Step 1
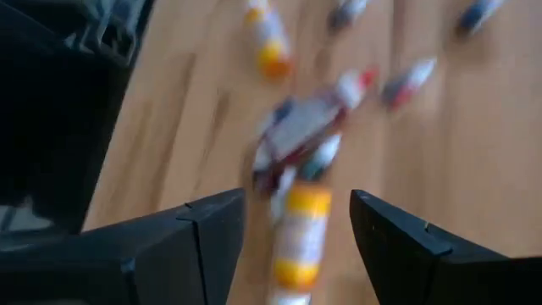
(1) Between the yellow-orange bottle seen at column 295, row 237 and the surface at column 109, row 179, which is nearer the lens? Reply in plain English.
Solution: The yellow-orange bottle seen at column 295, row 237, by the look of it.
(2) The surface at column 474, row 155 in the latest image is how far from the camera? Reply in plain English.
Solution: Around 0.221 meters.
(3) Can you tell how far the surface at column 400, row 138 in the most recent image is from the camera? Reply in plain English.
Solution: 0.241 meters or so.
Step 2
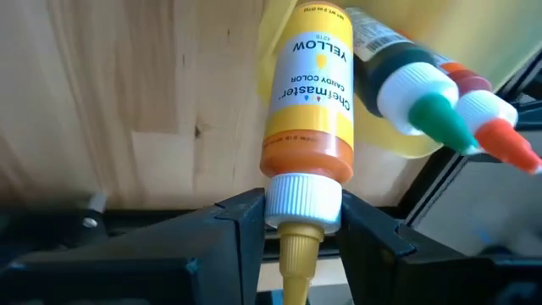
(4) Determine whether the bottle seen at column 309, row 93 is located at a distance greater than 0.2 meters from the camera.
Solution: no
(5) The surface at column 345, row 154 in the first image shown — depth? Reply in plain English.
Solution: Around 0.252 meters.
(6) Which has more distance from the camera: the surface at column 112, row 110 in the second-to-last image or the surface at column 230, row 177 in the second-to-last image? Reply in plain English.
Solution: The surface at column 112, row 110 in the second-to-last image.
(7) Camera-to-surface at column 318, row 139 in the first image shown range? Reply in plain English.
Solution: Around 0.246 meters.
